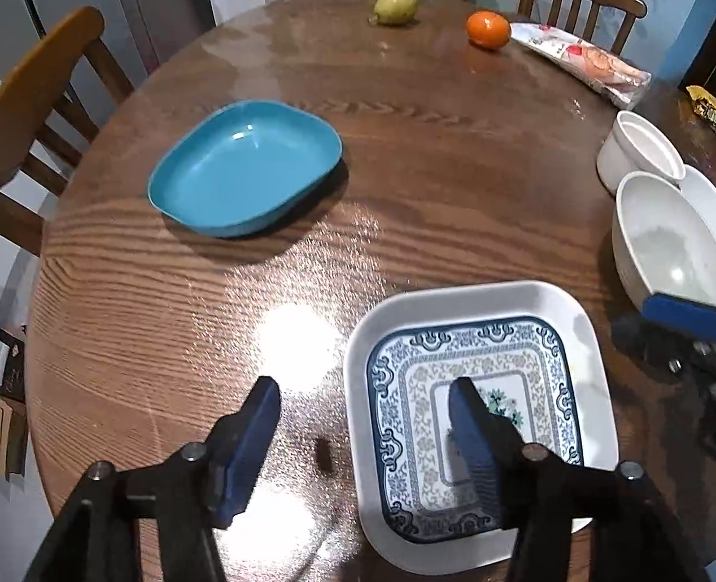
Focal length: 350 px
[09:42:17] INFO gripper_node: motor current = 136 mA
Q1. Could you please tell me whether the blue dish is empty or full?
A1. It is empty.

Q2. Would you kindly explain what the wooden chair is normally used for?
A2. It is normally used for sitting on.

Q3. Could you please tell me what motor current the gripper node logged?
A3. The gripper node logged a motor current of 136 mA.

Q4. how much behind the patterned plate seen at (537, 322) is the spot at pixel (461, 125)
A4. 89 millimetres.

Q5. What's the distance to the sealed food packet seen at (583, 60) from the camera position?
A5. 310 millimetres.

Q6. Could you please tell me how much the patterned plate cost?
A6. Sorry, the photo can't tell me that.

